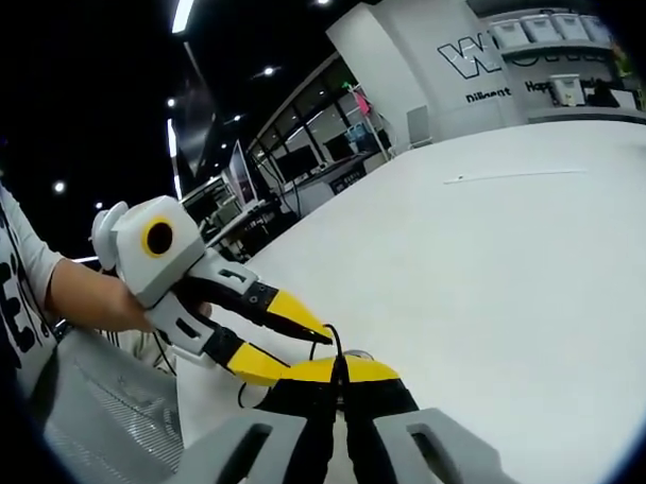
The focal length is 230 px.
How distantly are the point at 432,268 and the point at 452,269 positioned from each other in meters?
0.022

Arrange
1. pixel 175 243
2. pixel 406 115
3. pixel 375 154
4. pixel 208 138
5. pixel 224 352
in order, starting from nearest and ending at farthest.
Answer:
pixel 224 352 → pixel 175 243 → pixel 208 138 → pixel 406 115 → pixel 375 154

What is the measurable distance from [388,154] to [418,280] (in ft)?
8.314

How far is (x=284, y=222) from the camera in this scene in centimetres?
265.8

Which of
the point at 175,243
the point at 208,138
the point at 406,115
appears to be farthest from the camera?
the point at 406,115

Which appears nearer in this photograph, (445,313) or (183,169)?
(445,313)

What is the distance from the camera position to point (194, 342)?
0.121m

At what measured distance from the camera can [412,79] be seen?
1760 millimetres

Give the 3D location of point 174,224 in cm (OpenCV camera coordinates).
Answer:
(-11.1, -1.4, 14.2)

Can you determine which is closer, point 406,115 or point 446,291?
point 446,291

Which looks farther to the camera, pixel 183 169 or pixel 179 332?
pixel 183 169

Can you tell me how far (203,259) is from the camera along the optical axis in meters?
0.177

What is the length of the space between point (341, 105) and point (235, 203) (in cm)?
263.5

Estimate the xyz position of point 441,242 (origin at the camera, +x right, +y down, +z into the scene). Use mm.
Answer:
(137, 0, 236)

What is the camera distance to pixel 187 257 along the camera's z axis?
6.29 inches

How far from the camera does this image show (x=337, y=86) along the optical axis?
10.002ft

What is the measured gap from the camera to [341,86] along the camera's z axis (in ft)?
9.879

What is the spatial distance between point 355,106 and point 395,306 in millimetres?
3686

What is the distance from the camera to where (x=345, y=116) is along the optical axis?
331.8cm

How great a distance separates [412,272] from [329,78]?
154.66 inches

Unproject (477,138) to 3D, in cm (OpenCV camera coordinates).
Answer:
(55.9, -39.0, 61.9)

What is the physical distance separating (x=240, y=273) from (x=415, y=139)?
2.426 metres

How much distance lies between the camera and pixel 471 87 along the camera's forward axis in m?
1.526
